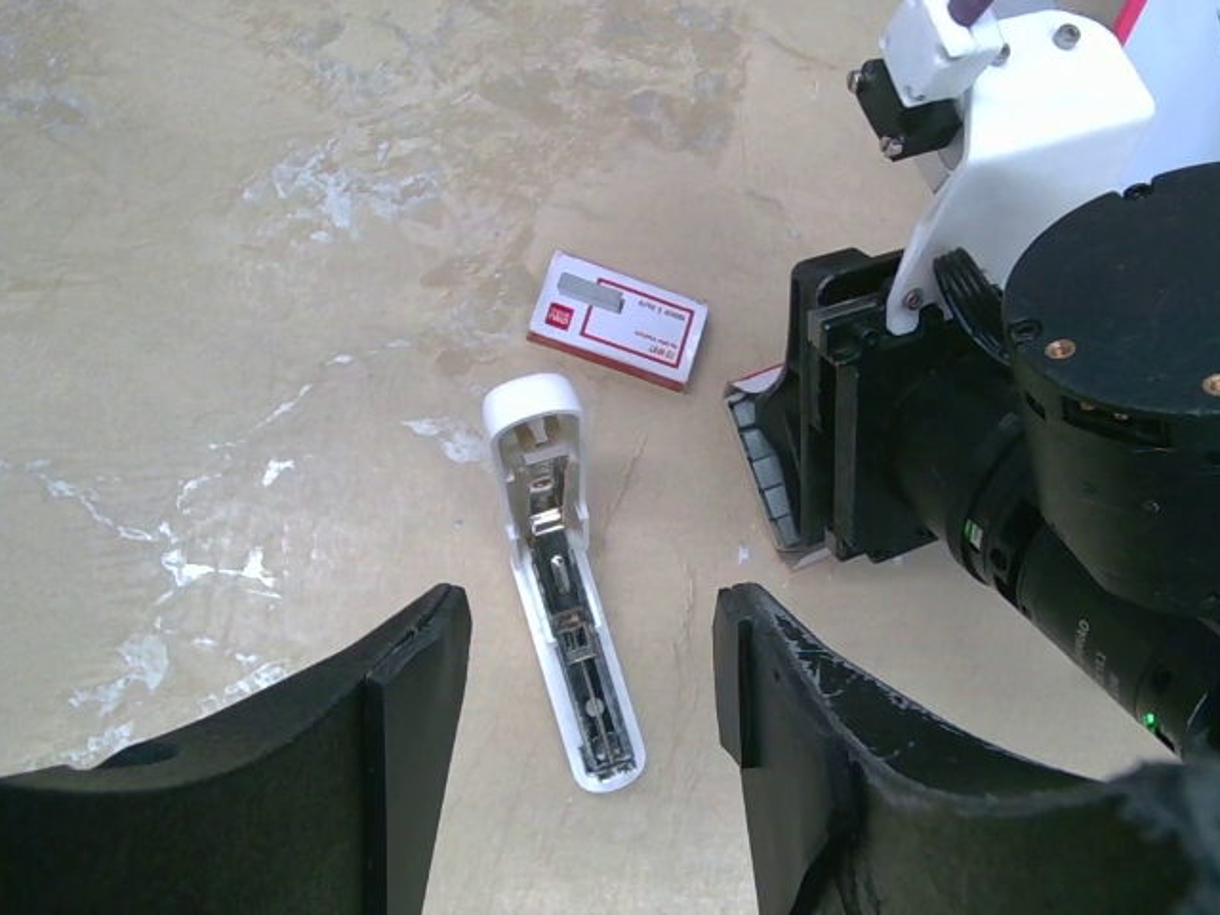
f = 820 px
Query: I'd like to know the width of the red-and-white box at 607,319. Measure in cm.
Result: Approximately 3.9cm
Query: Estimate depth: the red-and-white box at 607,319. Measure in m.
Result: Approximately 0.337m
